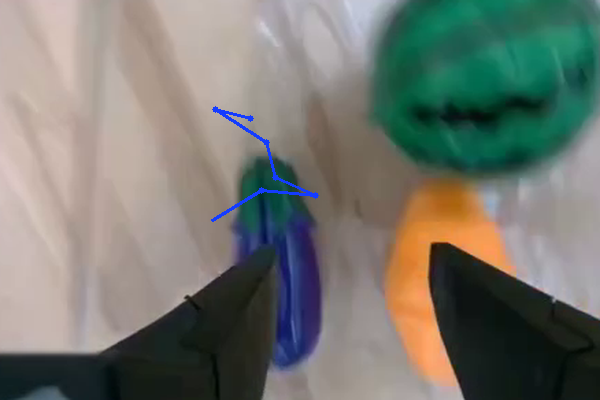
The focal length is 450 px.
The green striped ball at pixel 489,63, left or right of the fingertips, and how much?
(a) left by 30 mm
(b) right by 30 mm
(b) right by 30 mm
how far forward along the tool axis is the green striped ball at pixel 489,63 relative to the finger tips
7 mm
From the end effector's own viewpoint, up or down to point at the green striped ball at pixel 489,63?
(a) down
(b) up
(b) up
